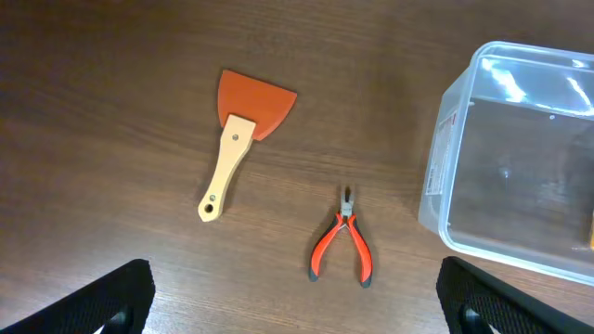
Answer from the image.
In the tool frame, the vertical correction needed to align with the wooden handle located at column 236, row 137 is 2.1 inches down.
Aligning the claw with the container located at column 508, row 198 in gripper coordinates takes 9.5 inches right and 4.3 inches down.
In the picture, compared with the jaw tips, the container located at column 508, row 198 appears higher.
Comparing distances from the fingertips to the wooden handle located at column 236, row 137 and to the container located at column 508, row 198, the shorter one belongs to the wooden handle.
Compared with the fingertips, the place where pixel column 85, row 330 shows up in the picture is lower.
